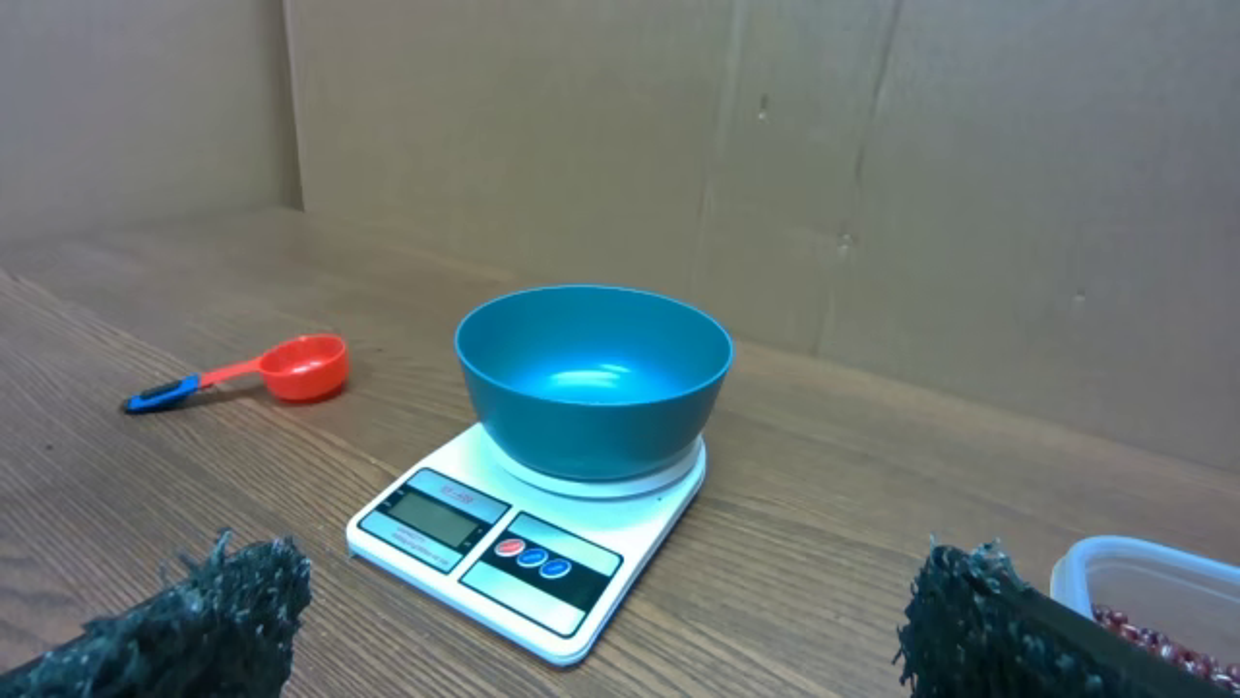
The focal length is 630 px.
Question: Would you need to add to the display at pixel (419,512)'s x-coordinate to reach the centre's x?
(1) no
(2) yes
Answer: (2) yes

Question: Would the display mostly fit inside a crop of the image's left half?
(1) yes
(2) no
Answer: (1) yes

